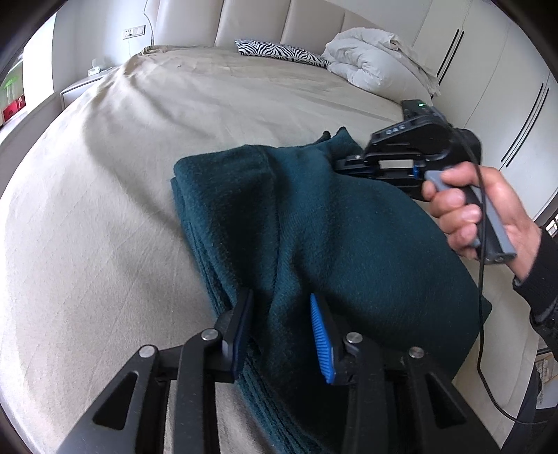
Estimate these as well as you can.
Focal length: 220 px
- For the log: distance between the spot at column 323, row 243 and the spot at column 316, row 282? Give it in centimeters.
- roughly 2.6 cm
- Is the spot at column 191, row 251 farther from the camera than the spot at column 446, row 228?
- no
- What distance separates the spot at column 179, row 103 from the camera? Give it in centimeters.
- roughly 26.8 cm
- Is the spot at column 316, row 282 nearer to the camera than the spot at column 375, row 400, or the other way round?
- the spot at column 375, row 400
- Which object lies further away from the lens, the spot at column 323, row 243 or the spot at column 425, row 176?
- the spot at column 425, row 176
